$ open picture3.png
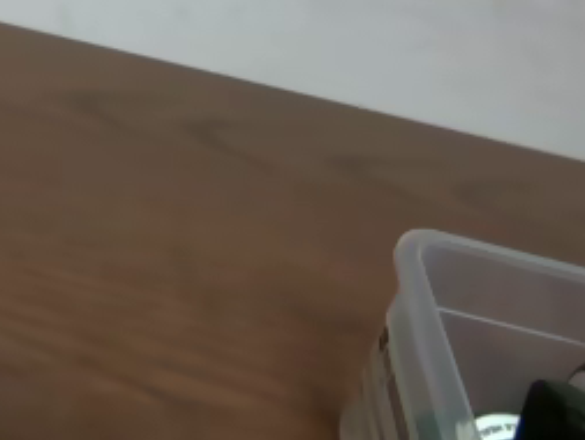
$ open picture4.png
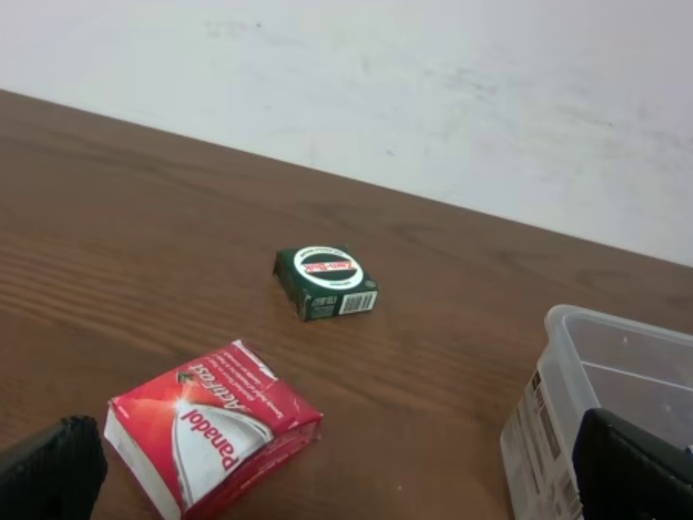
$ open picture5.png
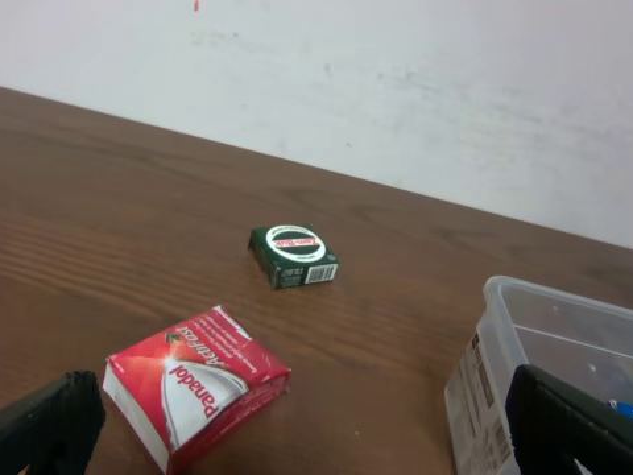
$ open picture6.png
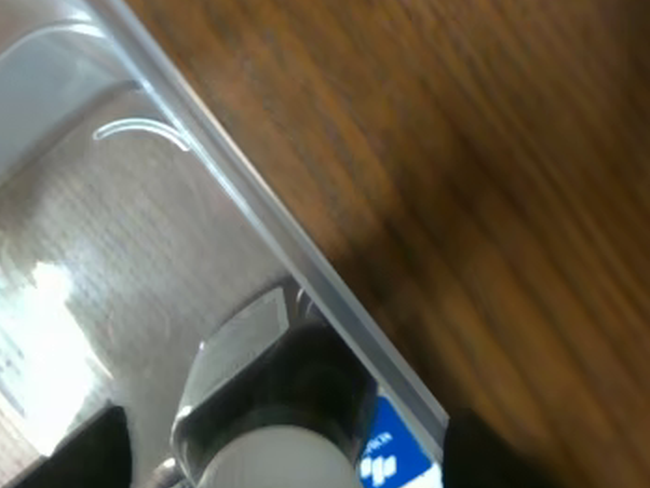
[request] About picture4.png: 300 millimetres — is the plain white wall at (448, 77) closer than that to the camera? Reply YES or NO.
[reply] NO
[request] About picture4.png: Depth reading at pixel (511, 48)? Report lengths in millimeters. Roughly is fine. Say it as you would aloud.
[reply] five hundred twenty-six millimetres
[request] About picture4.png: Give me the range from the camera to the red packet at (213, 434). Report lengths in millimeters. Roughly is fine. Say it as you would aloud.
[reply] two hundred thirty-three millimetres
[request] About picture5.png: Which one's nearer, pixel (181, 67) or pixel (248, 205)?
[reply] pixel (248, 205)
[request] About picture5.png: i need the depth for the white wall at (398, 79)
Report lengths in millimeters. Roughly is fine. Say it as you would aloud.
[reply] five hundred forty-eight millimetres
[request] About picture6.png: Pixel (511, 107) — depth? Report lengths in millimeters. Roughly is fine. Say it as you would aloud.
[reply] one hundred ninety-nine millimetres
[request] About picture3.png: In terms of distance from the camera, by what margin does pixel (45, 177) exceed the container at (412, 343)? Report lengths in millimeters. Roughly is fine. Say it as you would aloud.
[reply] one hundred sixty millimetres
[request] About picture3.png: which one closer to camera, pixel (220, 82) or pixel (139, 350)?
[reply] pixel (139, 350)
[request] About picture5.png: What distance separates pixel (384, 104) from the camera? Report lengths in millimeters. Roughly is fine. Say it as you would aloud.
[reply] five hundred sixty-seven millimetres
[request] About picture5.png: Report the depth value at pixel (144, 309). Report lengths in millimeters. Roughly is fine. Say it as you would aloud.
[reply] three hundred seventeen millimetres
